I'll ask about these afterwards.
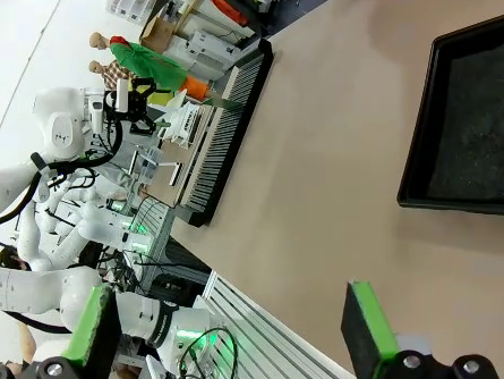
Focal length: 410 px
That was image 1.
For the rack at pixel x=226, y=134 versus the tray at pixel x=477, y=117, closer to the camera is the tray.
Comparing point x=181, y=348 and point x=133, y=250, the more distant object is point x=133, y=250.
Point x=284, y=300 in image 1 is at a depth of 21.3 inches.
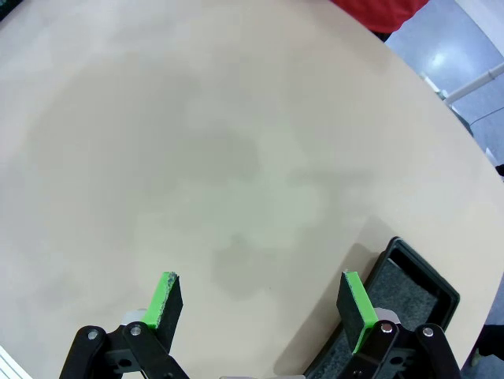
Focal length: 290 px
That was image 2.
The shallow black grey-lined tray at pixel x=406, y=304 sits 10.2 inches from the camera.
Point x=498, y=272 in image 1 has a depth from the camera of 10.9 inches.
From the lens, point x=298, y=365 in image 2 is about 9.6 inches away.
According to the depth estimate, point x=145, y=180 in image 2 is 9.8 inches from the camera.
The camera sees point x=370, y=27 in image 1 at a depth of 23.4 inches.
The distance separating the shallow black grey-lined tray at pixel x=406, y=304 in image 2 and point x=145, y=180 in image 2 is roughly 11.6 inches.
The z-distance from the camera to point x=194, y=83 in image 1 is 161.0 inches.
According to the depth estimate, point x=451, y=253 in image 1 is 12.9 inches from the camera.
